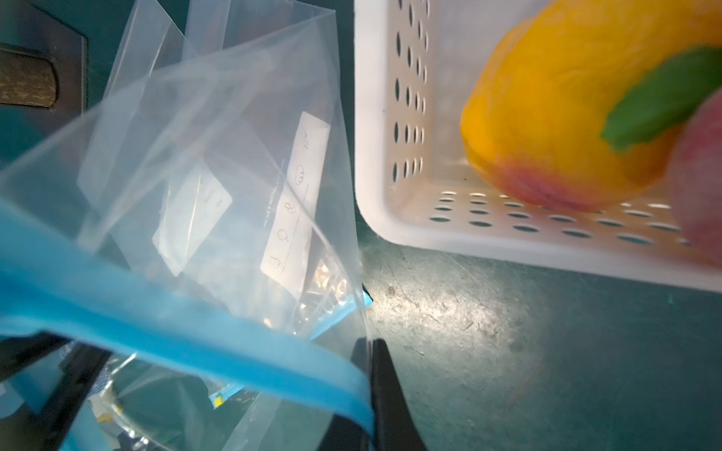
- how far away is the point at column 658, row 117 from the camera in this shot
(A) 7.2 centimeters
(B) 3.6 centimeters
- (A) 7.2 centimeters
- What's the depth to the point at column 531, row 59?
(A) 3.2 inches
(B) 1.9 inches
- (A) 3.2 inches
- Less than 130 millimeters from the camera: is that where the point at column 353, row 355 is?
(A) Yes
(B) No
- (A) Yes
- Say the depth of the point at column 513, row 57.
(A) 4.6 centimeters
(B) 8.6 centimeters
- (B) 8.6 centimeters
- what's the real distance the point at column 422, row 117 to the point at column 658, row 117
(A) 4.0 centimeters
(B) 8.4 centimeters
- (B) 8.4 centimeters
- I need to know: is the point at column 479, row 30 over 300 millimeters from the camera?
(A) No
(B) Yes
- (A) No
